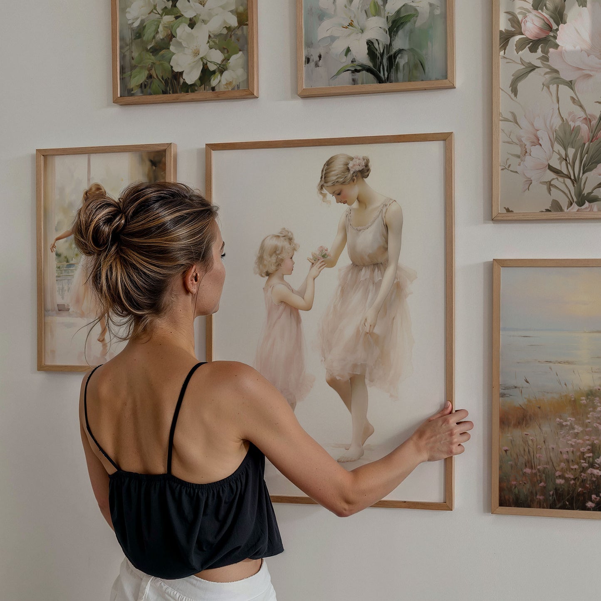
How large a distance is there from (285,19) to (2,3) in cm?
69

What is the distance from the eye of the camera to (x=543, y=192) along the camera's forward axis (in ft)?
3.71

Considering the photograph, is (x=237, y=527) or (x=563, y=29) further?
(x=563, y=29)

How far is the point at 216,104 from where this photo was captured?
126cm

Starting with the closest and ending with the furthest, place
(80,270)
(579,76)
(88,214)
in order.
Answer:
(88,214)
(579,76)
(80,270)

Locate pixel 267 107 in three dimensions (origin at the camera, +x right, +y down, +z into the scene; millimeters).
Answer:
(-72, -426, 1242)

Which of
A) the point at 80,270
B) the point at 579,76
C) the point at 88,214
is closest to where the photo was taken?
the point at 88,214

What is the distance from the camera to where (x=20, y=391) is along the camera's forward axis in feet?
4.43

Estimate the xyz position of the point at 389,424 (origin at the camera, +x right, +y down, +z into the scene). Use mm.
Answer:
(191, 264, 1203)

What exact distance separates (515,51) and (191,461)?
996 millimetres

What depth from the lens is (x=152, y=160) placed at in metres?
1.27

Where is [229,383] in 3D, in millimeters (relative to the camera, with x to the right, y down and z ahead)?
(-109, 128, 868)

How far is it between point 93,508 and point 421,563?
30.0 inches

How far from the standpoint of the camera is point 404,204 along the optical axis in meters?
1.19

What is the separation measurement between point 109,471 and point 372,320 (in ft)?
1.94

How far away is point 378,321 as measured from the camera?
120cm

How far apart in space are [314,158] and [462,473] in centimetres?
74

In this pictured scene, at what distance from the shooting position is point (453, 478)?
119cm

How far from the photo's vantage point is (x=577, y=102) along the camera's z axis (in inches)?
44.1

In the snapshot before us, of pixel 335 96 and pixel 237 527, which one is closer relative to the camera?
pixel 237 527

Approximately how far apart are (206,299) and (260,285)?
0.29m

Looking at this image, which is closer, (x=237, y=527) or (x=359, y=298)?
(x=237, y=527)

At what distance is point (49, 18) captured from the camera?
1.32m
